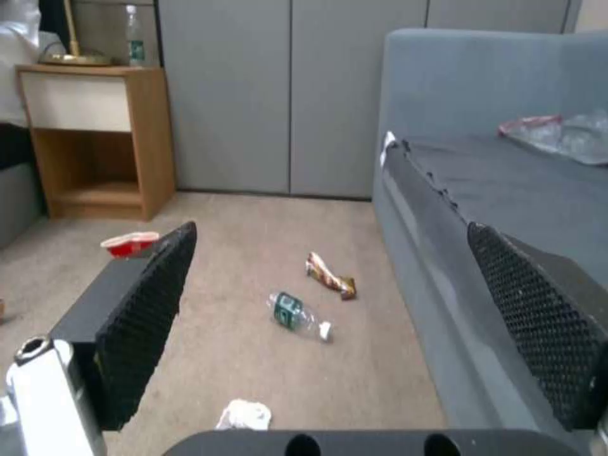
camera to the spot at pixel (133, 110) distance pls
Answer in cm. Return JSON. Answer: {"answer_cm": 113.5}
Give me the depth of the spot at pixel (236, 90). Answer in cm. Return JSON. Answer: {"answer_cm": 138.8}
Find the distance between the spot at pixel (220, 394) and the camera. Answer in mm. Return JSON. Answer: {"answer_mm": 619}
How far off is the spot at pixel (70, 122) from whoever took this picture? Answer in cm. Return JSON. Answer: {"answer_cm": 112.1}
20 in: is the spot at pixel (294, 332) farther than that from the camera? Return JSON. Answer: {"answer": true}
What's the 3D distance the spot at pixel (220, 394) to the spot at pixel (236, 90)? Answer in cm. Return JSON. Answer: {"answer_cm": 106.0}
